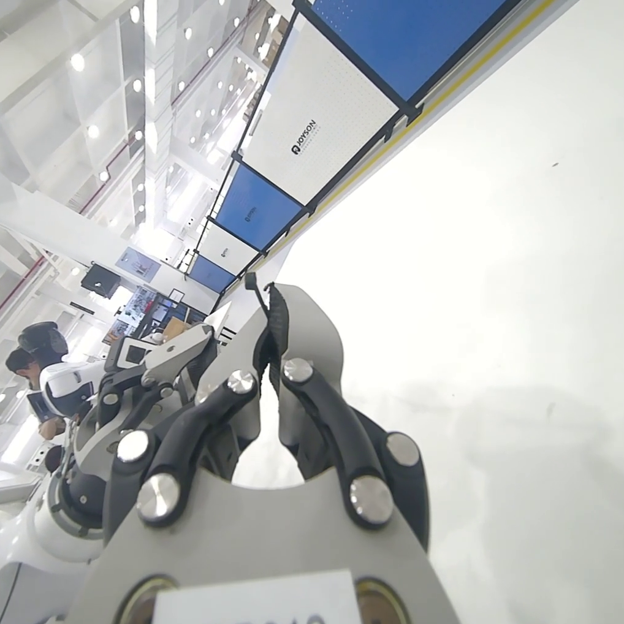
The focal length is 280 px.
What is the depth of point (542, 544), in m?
0.115
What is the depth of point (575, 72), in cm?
22.1
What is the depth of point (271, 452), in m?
0.329
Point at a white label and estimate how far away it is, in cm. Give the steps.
Pixel: (312, 610)
Opposite edges: (154, 608), (358, 608)
Size in the image = 358 - 154 = 204 px
Real size: about 3.4 cm
Distance from the camera = focal length * real size / size in the image = 280 * 3.4 / 204 = 4.7 cm
